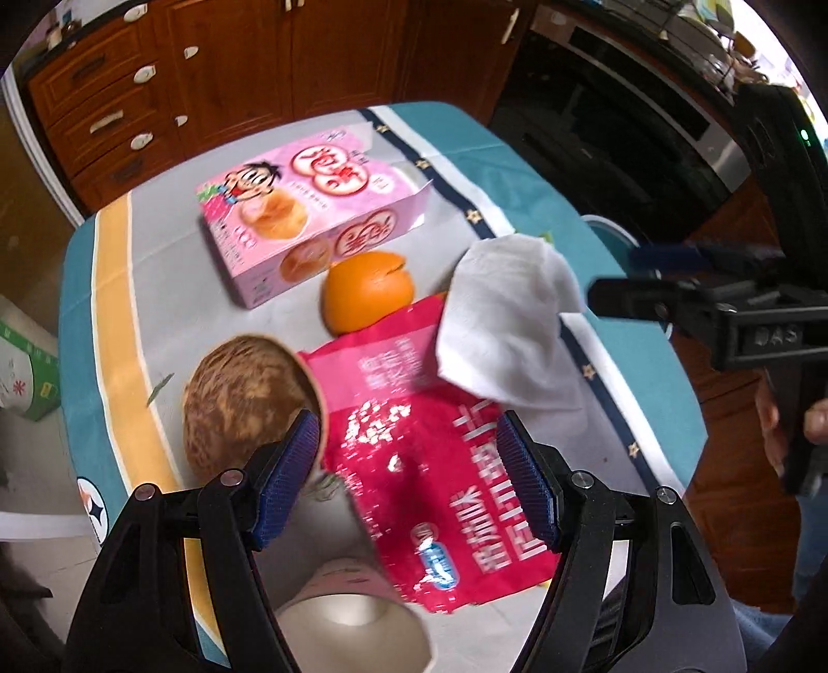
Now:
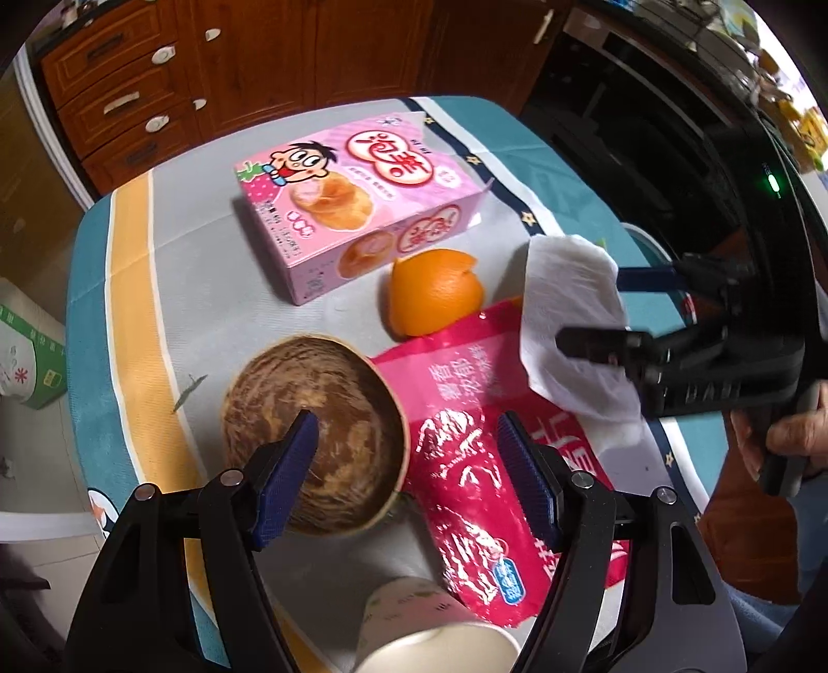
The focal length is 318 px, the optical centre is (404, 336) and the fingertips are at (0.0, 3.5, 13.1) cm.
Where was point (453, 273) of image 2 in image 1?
[379, 273]
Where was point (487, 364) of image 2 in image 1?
[414, 355]
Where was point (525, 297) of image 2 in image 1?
[451, 292]
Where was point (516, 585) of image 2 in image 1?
[447, 571]
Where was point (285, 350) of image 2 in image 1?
[232, 347]
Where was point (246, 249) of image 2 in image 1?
[208, 262]
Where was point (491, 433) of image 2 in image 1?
[418, 421]
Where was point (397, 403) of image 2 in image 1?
[318, 391]
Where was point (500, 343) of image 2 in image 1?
[426, 335]
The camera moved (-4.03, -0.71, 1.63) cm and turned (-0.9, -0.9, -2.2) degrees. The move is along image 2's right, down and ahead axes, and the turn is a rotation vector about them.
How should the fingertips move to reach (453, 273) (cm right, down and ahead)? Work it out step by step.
In image 1: (379, 273)
Lens distortion: small
Without the rotation = (379, 273) rotated by (0.9, 0.9, 2.2) degrees = (386, 267)
Shift in x = 386 − 453 = -67 px
Pixels from centre = 386 − 404 = -18 px
Depth = (focal length × move right − pixels from centre × move ahead) / shift = (318 × (-4.03) − (-18) × 1.63) / (-67) = (-1281.54 − (-29.34)) / (-67) = -1252.2 / (-67) = 18.7 cm
Right of the camera = (x − centre x) × depth / focal length = (453 − 404) × 18.7 / 318 = 2.9 cm
Down from the camera = (y − centre y) × depth / focal length = (273 − 336) × 18.7 / 318 = -3.7 cm
Offset = (right, down, depth) − fingertips = (2.9, -3.7, 18.7) − (0.0, 3.5, 13.1) = (2.9, -7.2, 5.6) cm
Between the fingers? no
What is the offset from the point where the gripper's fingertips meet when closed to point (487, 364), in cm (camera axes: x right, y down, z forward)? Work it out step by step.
In image 1: (414, 355)
Lens distortion: small
Without the rotation = (414, 355) rotated by (0.9, 0.9, 2.2) degrees = (418, 350)
Shift in x = 418 − 487 = -69 px
Pixels from centre = 418 − 404 = 14 px
Depth = (focal length × move right − pixels from centre × move ahead) / shift = (318 × (-4.03) − 14 × 1.63) / (-69) = (-1281.54 − 22.82) / (-69) = -1304.36 / (-69) = 18.9 cm
Right of the camera = (x − centre x) × depth / focal length = (487 − 404) × 18.9 / 318 = 4.9 cm
Down from the camera = (y − centre y) × depth / focal length = (364 − 336) × 18.9 / 318 = 1.7 cm
Offset = (right, down, depth) − fingertips = (4.9, 1.7, 18.9) − (0.0, 3.5, 13.1) = (4.9, -1.8, 5.8) cm
Between the fingers? no
